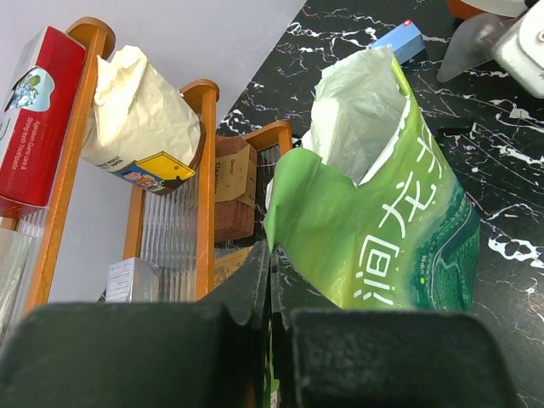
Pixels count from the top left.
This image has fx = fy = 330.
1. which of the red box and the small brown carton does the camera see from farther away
small brown carton
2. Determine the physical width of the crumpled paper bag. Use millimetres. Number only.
116
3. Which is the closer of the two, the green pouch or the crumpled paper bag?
green pouch
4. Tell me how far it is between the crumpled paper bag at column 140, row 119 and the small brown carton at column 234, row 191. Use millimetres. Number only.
176
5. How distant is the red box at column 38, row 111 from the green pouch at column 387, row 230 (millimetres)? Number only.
314
